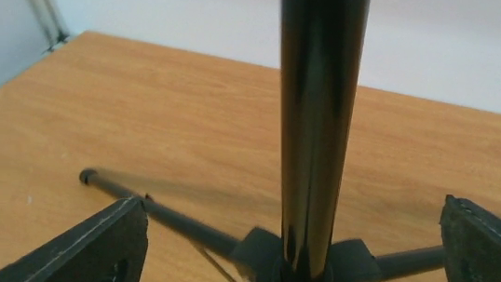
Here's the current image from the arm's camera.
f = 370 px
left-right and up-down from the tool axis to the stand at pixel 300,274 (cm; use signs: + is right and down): 0.3, 5.0
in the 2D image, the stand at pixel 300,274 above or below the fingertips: below
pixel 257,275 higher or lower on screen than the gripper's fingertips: lower
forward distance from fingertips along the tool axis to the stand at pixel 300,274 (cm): 2.2
